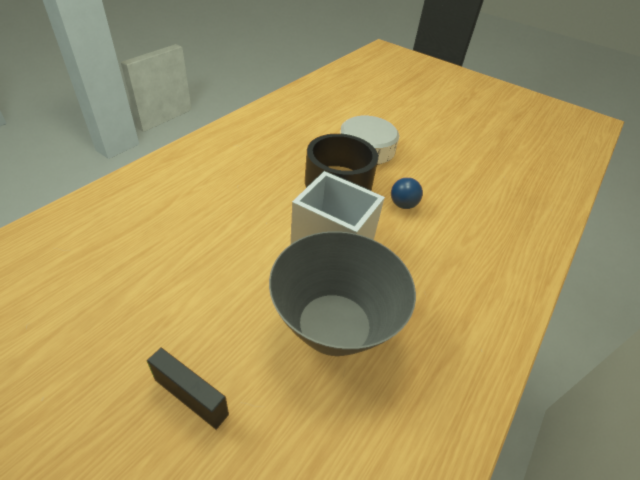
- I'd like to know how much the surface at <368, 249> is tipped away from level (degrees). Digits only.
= 70
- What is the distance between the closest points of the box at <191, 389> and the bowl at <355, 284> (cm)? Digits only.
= 7
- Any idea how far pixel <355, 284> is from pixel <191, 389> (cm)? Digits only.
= 18
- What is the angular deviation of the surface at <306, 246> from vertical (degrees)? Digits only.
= 20
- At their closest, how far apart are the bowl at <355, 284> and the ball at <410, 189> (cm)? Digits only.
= 13
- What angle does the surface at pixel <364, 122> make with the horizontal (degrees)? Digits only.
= 0
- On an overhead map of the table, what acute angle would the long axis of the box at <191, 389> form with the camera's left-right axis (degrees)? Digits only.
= 34
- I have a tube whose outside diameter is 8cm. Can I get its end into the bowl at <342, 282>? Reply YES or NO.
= YES.
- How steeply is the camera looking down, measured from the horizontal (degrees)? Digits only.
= 45
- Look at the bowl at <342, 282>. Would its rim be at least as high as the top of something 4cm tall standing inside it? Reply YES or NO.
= YES.
